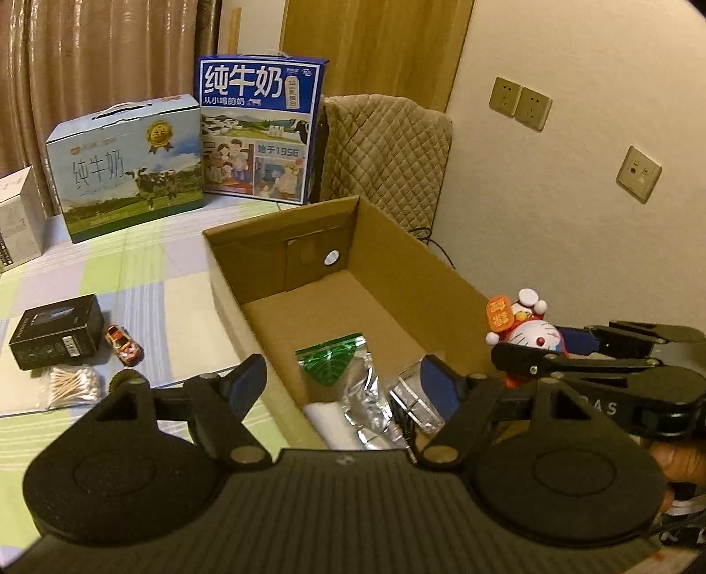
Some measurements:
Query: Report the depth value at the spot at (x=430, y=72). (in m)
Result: Approximately 0.721 m.
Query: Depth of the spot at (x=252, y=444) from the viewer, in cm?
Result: It's about 6.5 cm away.
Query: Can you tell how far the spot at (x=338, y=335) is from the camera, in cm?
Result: It's 41.8 cm away.
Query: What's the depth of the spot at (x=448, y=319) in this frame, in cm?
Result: That's 36.3 cm.
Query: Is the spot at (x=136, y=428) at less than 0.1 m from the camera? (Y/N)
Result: Y
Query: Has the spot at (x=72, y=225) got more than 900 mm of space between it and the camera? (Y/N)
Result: N
